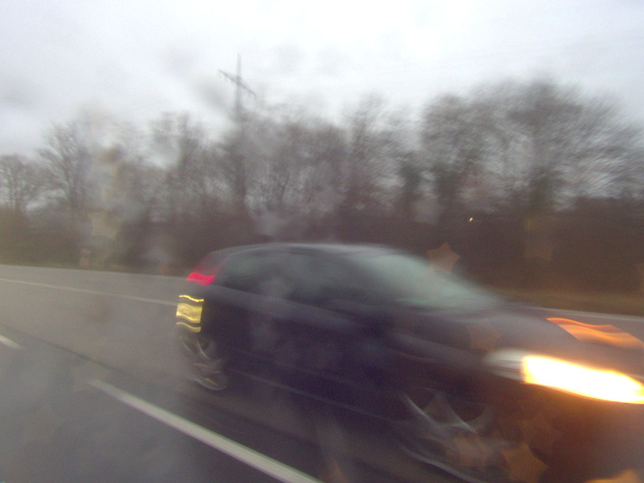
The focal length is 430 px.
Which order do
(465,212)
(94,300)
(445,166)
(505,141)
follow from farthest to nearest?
1. (445,166)
2. (505,141)
3. (465,212)
4. (94,300)

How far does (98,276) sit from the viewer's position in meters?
18.3

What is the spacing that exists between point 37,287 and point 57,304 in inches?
187

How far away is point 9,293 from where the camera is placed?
12.4 metres

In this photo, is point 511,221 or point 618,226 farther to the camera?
point 511,221

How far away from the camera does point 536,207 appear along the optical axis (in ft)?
56.2

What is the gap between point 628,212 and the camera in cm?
1549

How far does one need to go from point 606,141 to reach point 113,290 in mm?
18152

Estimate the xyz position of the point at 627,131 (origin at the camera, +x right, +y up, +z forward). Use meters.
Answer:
(24.63, 8.64, 35.74)

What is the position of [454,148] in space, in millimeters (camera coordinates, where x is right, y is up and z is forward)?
(8559, 5867, 28272)

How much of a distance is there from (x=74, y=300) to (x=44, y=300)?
2.73 feet

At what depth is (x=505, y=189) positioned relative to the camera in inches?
720

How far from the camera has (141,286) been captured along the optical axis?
1382cm

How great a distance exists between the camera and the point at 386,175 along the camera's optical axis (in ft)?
72.2

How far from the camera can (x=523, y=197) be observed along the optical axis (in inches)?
680

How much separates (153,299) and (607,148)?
1677 centimetres

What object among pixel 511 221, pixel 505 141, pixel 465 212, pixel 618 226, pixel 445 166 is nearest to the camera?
pixel 618 226

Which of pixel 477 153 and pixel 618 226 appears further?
pixel 477 153

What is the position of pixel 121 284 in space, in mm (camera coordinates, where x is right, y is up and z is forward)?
(-6941, -1447, 14551)

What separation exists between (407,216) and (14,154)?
7131 cm

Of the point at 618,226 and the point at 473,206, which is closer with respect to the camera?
the point at 618,226

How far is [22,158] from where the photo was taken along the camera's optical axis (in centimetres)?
6662

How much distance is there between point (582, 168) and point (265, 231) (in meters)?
14.4
